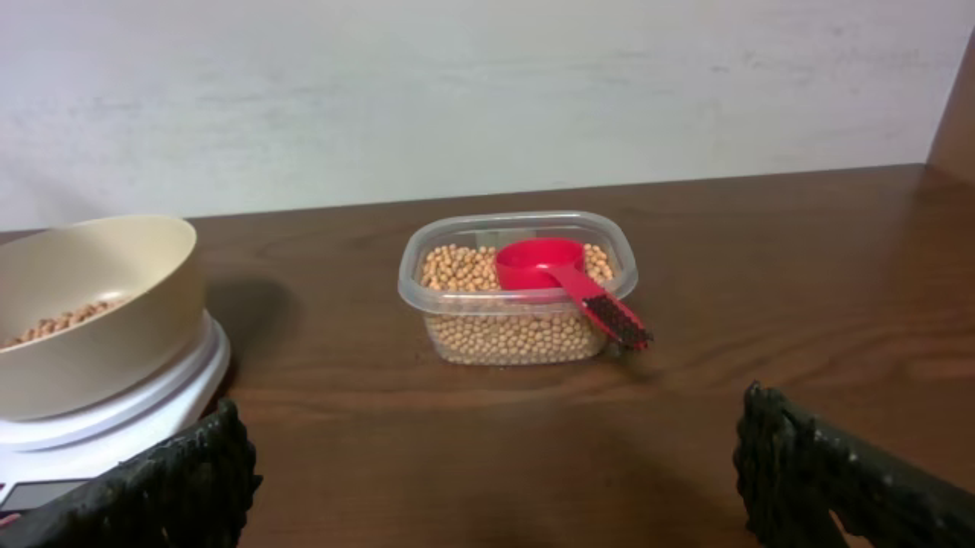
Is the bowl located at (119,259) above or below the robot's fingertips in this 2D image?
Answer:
Above.
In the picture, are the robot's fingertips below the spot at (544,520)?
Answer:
No.
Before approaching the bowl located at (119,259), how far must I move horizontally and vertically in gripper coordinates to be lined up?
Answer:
28.0 cm to the left / 7.6 cm down.
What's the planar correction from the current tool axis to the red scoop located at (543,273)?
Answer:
3.7 cm to the right / 6.2 cm down.
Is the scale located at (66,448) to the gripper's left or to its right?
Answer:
Left.
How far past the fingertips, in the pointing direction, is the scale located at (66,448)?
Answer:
Around 14.2 cm.
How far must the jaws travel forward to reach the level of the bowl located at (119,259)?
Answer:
Around 27.1 cm.
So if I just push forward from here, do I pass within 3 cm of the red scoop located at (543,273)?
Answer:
No.
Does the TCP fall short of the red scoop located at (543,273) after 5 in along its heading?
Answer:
Yes.
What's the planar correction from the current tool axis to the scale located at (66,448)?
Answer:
24.3 cm to the left / 14.0 cm down.
